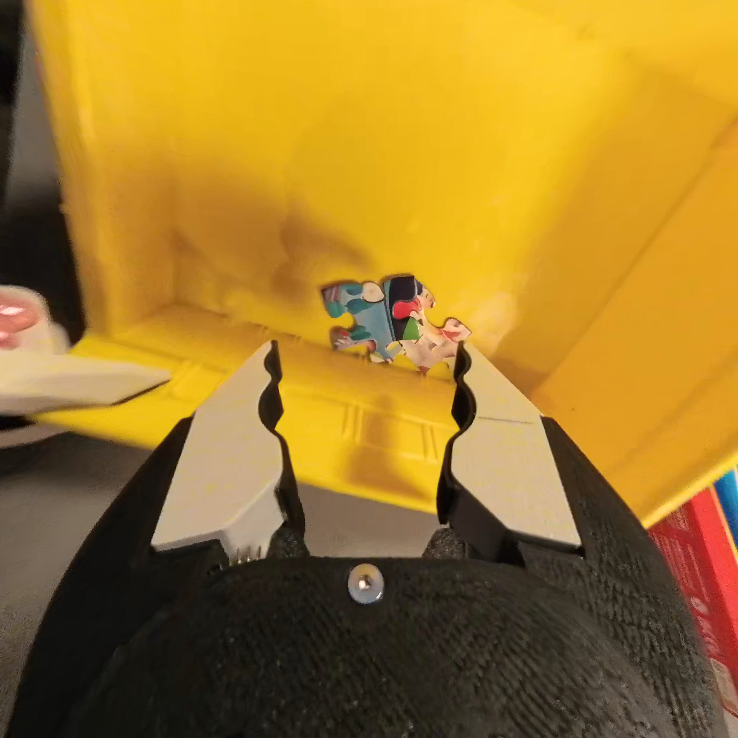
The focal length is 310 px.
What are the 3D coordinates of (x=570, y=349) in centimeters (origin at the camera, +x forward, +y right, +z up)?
(19.5, 12.7, 1.2)

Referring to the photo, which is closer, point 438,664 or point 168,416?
point 438,664

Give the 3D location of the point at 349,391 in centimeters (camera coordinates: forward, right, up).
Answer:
(17.6, -1.1, -1.3)

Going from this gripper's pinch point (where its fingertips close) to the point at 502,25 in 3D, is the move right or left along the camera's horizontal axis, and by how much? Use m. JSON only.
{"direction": "right", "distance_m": 0.054}

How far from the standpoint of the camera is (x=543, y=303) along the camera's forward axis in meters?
0.18

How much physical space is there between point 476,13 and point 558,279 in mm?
123

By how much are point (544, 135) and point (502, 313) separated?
86 mm

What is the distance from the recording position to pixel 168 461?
0.251 feet

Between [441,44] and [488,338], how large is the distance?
0.14m

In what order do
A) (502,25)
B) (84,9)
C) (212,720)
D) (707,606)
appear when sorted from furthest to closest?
1. (707,606)
2. (502,25)
3. (84,9)
4. (212,720)

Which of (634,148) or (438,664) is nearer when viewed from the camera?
(438,664)

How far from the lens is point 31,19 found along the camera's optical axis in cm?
20.6

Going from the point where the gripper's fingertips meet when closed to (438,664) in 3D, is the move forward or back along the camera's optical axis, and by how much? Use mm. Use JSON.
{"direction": "back", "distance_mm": 111}

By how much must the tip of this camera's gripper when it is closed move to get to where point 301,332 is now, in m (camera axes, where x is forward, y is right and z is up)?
(0.044, -0.043, 0.010)

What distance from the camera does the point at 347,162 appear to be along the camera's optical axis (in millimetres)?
153

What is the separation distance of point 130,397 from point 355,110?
0.17 m

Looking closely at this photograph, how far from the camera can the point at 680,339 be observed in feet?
0.46

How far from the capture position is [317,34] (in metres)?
0.13

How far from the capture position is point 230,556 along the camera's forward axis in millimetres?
63

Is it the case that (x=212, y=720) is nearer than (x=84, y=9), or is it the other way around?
(x=212, y=720)

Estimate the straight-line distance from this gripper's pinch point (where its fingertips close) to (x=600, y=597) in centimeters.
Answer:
12.0

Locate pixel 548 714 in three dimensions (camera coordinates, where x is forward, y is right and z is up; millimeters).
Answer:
(38, 22, -43)

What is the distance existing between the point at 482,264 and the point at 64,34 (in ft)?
0.60

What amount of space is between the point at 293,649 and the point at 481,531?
4.2 cm

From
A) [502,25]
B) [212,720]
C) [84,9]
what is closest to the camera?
[212,720]

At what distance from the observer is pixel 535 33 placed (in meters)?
0.12

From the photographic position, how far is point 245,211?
0.17 m
